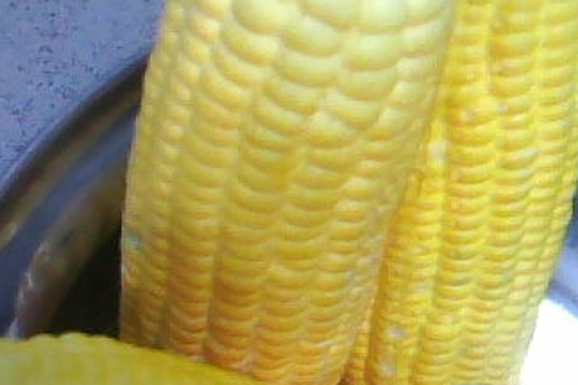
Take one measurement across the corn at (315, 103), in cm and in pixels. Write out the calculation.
Real span ≈ 4.0 cm
Edges: (151, 59), (421, 132)
Apparent span = √((421 − 151)² + (132 − 59)²) = 280 px
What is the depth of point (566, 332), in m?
0.254
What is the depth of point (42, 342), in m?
0.112
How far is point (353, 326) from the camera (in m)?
0.164
